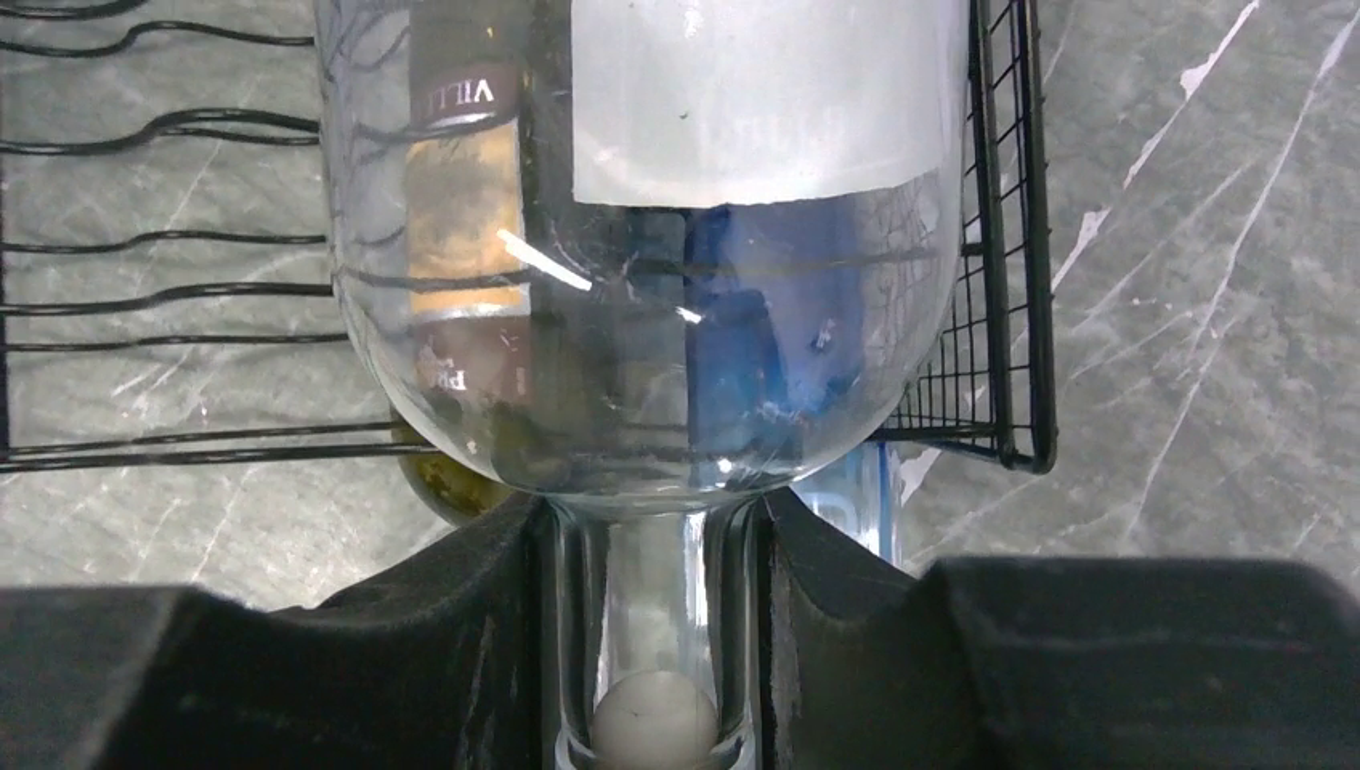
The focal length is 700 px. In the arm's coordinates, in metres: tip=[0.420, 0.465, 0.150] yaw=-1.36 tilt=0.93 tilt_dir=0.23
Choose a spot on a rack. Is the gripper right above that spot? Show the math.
Rack: at (1007, 421)
Where the gripper would land: (665, 469)
Error right in the picture ~ 0.073 m
Error up in the picture ~ 0.010 m
Picture right, in the arm's axes = (cos(yaw), sin(yaw)) = (cos(-1.36), sin(-1.36)) = (0.209, -0.978)
Picture up, in the arm's axes = (-sin(yaw), cos(yaw)) = (0.978, 0.209)
Move = error right * picture right + error up * picture up = 0.073 * (0.209, -0.978) + 0.010 * (0.978, 0.209) = (0.025, -0.069) m
Goal = tip + move = (0.420, 0.465) + (0.025, -0.069) = (0.445, 0.396) m
Distance to move = sqrt(0.025**2 + (-0.069)**2) = 0.073 m
Lined up (within 0.02 m)? 0.073 >= 0.02, so no
